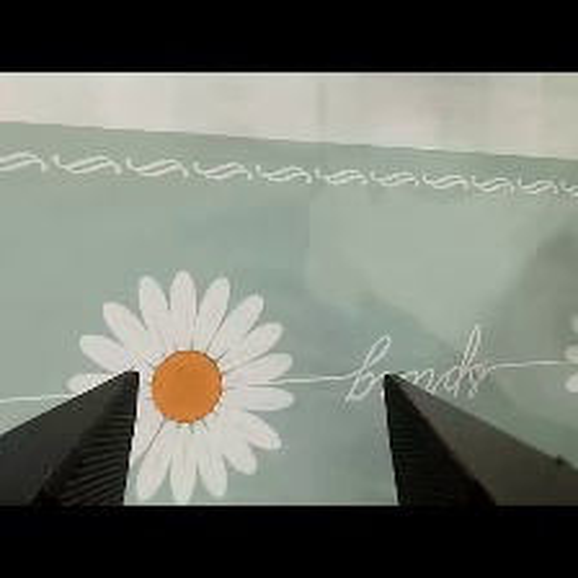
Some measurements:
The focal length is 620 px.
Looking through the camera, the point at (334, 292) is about 356 mm away.
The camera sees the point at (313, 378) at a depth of 353 mm.
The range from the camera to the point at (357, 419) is 364 mm.
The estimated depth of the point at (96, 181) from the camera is 310 mm.
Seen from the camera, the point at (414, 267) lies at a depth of 373 mm.
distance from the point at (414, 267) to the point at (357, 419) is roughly 97 mm
